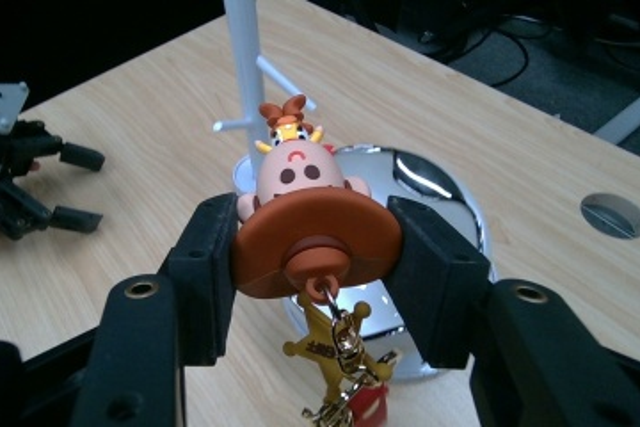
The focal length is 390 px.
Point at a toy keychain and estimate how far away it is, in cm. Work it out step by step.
Position in the image: (315, 244)
Edges: (233, 259), (395, 261)
Size in the image = sqrt((395 - 233)**2 + (261 - 259)**2) = 162 px
Real size ~ 4.0 cm
Distance = focal length * real size / size in the image = 390 * 4.0 / 162 = 9.6 cm
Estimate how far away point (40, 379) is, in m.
0.063
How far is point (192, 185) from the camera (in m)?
0.390
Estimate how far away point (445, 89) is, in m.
0.445
